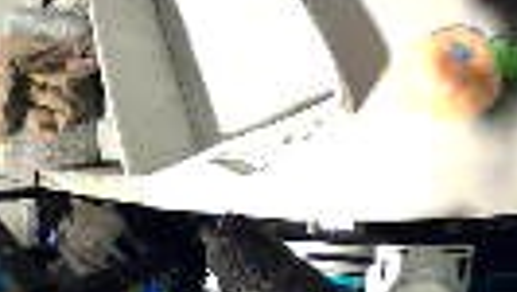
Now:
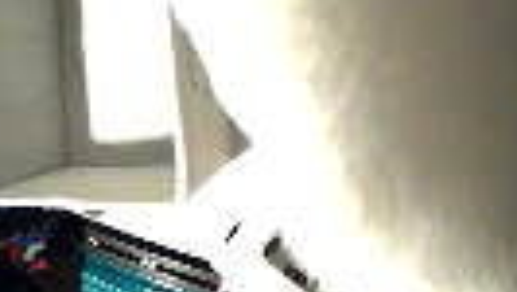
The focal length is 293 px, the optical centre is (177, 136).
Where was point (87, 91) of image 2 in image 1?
[208, 95]
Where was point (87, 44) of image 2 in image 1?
[199, 57]
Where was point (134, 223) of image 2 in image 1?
[276, 209]
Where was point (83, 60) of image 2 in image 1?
[198, 70]
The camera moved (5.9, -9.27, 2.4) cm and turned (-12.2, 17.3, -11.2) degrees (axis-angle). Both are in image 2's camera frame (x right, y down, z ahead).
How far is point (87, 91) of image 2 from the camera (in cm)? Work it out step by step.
Match in image 1: (208, 95)
Lens distortion: small
With the camera's turn undone = (208, 95) rotated by (12.2, -17.3, 11.2) degrees = (133, 26)
Parallax in y = 26 − 91 = -65 px
Pixels from centre = 26 − 136 = -110 px
Depth = (focal length × move down − pixels from centre × move ahead) ÷ parallax = (293 × (-9.27) − (-110) × 2.4) ÷ (-65) = (-2716.11 − (-264)) ÷ (-65) = -2452.11 ÷ (-65) = 37.7 cm
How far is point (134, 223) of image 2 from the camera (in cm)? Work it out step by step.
Match in image 1: (276, 209)
Lens distortion: small
With the camera's turn undone = (276, 209) rotated by (12.2, -17.3, 11.2) degrees = (174, 151)
Parallax in y = 151 − 223 = -72 px
Pixels from centre = 151 − 136 = 15 px
Depth = (focal length × move down − pixels from centre × move ahead) ÷ parallax = (293 × (-9.27) − 15 × 2.4) ÷ (-72) = (-2716.11 − 36) ÷ (-72) = -2752.11 ÷ (-72) = 38.2 cm
